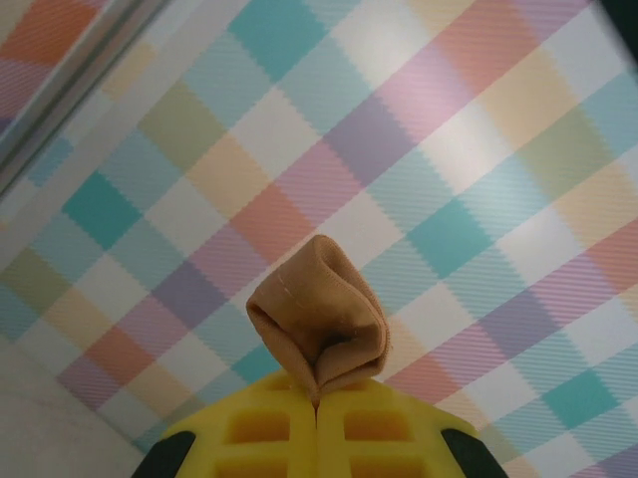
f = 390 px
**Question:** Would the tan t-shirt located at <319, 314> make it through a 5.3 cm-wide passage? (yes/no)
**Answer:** yes

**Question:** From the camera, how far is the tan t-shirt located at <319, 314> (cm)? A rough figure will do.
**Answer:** about 8 cm

